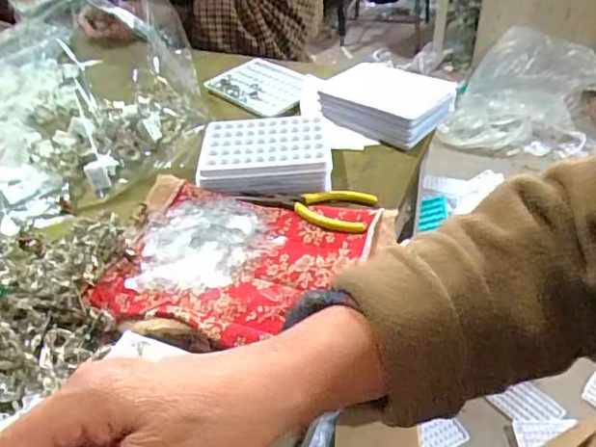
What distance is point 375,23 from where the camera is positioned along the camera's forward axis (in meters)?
2.42

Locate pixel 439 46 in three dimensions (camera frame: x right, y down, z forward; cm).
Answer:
(58.3, -73.0, 222.6)

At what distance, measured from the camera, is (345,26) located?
241.1cm

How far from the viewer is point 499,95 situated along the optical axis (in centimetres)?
179.7

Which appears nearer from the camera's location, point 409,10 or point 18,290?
point 18,290

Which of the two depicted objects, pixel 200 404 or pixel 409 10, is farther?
pixel 409 10

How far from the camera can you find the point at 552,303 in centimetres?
26.6

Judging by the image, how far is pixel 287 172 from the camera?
1.636 feet

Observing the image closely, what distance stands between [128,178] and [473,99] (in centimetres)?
149.0

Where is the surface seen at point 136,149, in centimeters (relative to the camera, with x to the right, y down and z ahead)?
(-17.3, -7.9, 57.9)

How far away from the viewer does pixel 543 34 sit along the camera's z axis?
1860mm

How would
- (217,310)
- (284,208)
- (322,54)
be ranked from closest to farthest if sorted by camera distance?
(217,310) → (284,208) → (322,54)

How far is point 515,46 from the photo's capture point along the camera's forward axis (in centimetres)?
181.7

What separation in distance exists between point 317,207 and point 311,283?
8.8 cm

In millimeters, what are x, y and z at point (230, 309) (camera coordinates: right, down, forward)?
(-50, 64, 399)

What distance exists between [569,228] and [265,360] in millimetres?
166

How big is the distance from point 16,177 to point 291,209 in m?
0.28

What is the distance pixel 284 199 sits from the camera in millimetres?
498

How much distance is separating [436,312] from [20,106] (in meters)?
0.58

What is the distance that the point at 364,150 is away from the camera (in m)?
0.57

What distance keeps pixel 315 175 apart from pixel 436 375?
0.27m

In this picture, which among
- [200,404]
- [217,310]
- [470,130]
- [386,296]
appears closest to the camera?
[200,404]

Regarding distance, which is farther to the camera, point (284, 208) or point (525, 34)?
point (525, 34)
